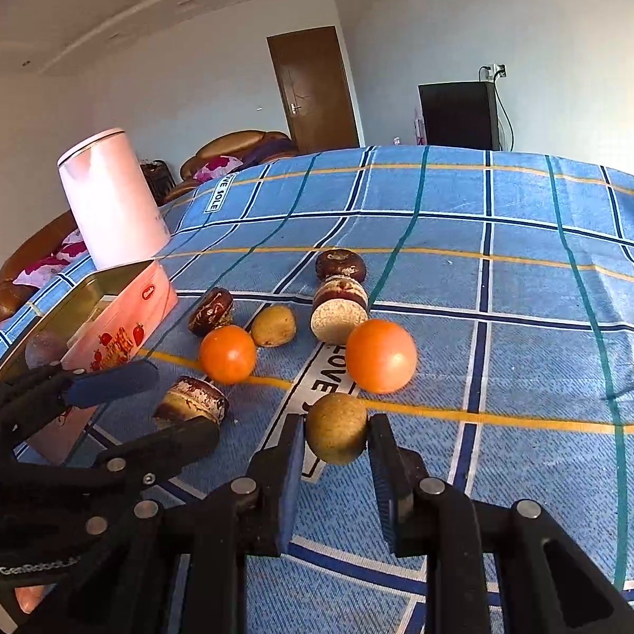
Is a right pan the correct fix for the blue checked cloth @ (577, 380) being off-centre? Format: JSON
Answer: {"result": "yes"}
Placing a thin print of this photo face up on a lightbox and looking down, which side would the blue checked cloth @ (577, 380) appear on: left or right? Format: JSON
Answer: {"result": "right"}
